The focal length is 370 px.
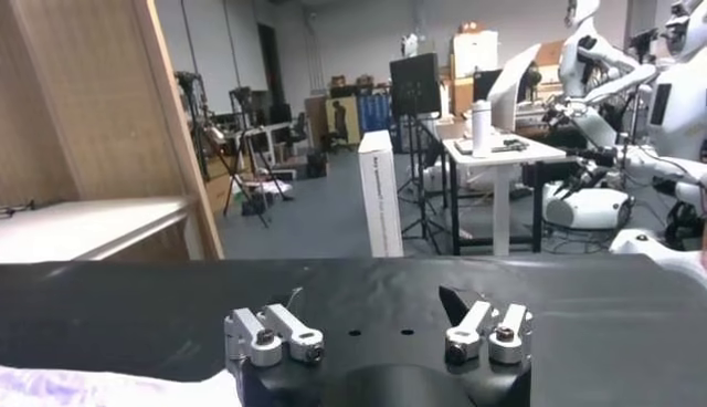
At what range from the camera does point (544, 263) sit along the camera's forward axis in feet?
1.773

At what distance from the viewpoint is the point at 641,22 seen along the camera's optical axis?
7074 millimetres

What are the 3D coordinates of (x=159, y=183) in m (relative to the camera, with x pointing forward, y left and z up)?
(1.649, 0.893, 0.122)

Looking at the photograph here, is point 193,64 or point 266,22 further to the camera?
point 266,22

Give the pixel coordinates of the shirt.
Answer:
[90,387]

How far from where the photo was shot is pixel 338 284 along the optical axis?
1.831ft

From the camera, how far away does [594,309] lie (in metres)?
0.428

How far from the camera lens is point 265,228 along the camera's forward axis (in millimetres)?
3448

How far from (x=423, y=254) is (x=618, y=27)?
797.3 centimetres

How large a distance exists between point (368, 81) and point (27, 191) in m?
6.219

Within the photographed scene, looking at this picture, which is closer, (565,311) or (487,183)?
(565,311)

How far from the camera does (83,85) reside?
4.964 feet

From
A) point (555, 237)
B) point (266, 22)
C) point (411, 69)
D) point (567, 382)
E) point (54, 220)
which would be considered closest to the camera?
point (567, 382)

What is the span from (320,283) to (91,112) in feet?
5.099

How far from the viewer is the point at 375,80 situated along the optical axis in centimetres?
747.8

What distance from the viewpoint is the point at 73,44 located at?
4.802 ft

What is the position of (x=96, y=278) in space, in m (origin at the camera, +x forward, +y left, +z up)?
(0.691, 0.496, -0.130)

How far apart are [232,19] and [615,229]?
6893 mm
